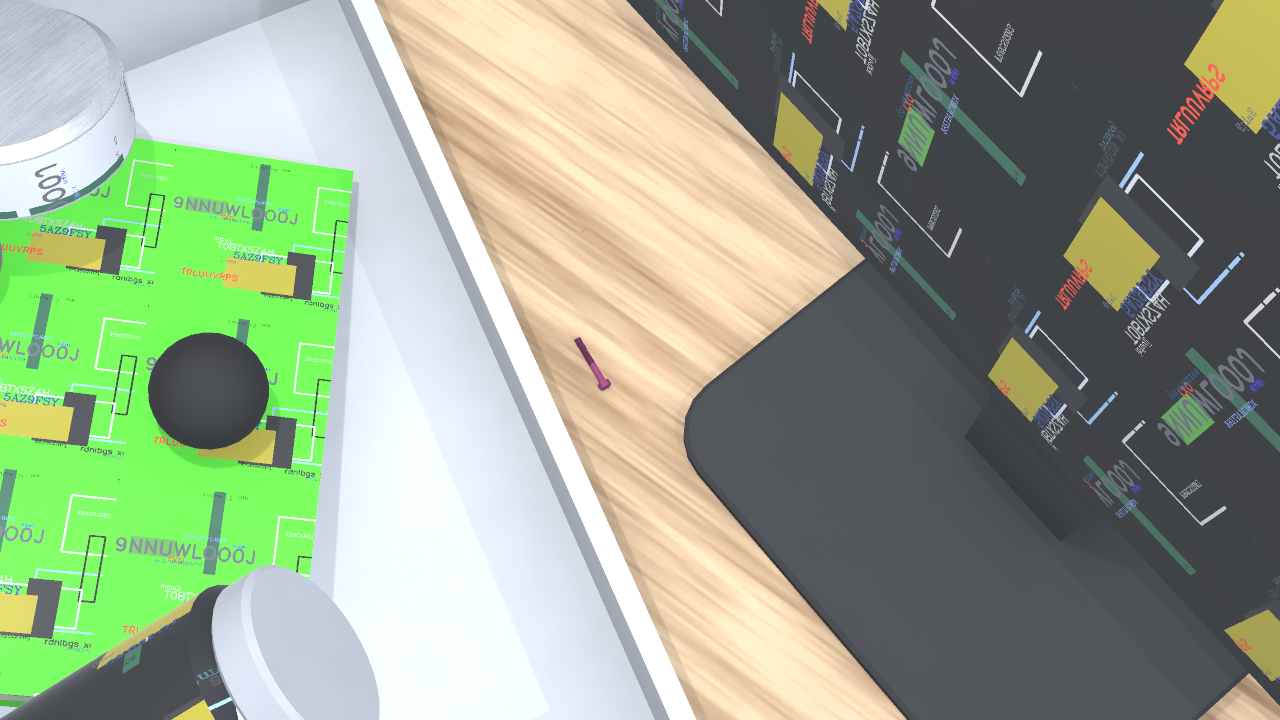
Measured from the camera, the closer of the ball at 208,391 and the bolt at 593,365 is the ball.
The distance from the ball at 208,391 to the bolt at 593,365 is 16 cm.
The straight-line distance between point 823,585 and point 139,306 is 29 cm.
